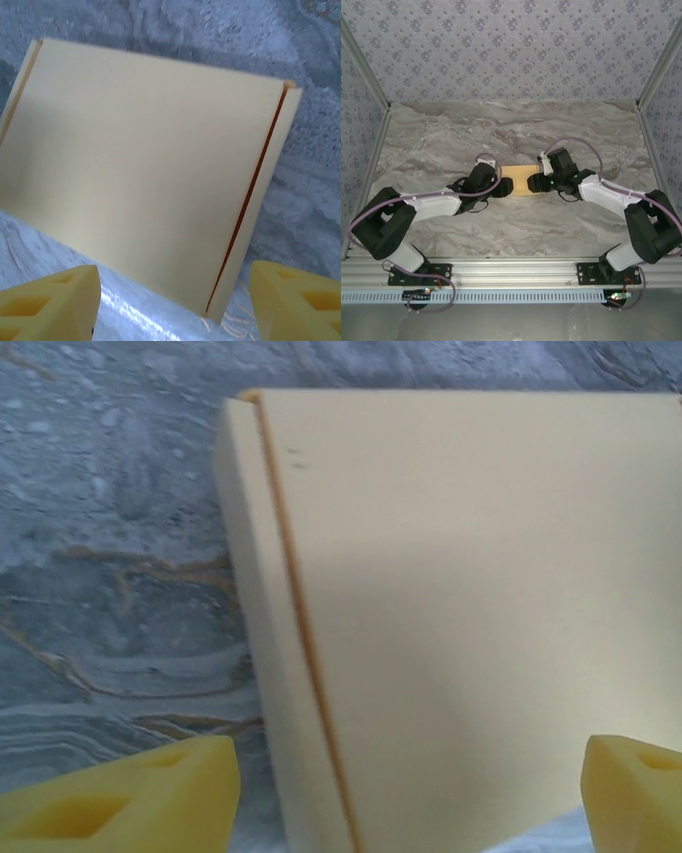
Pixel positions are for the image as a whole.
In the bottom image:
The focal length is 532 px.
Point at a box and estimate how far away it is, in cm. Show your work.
Location: (504, 633)
Endpoints: (472, 392), (556, 815)
Size in pixels = sqrt((556 - 472)**2 + (815 - 392)**2) = 431 px
Physical size ~ 10.1 cm
Distance from the camera = focal length * physical size / size in pixels = 532 * 10.1 / 431 = 12.5 cm
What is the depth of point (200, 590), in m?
0.136
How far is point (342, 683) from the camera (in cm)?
10.1
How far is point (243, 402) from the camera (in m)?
0.108
